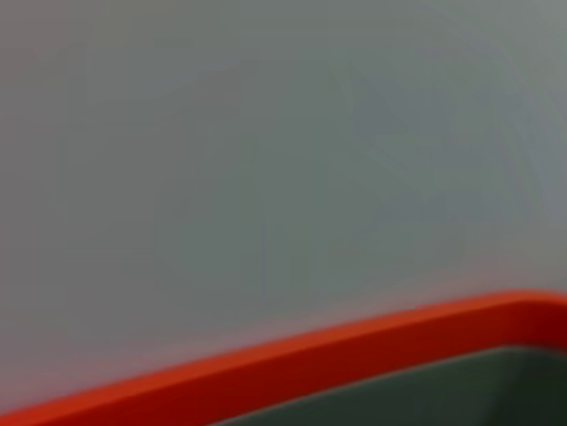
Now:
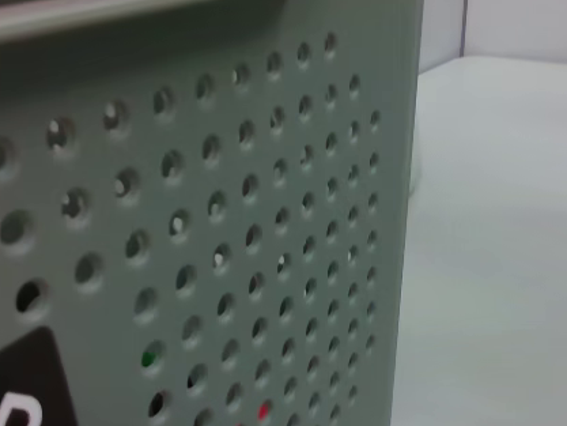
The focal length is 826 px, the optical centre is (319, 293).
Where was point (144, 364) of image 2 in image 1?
out of view
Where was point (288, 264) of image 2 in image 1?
out of view
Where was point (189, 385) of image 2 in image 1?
out of view
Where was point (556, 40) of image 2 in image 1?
out of view
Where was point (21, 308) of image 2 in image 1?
out of view
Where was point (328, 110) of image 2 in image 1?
out of view
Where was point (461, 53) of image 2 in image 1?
out of view
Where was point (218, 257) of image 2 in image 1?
out of view
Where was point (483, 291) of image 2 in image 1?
out of view
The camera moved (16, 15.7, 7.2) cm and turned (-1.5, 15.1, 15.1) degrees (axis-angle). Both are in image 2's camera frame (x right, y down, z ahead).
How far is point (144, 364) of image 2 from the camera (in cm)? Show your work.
In image 1: out of view, so can't triangulate
Estimated depth ≈ 14.1 cm
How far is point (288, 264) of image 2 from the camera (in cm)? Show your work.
In image 1: out of view, so can't triangulate
Estimated depth ≈ 17.2 cm
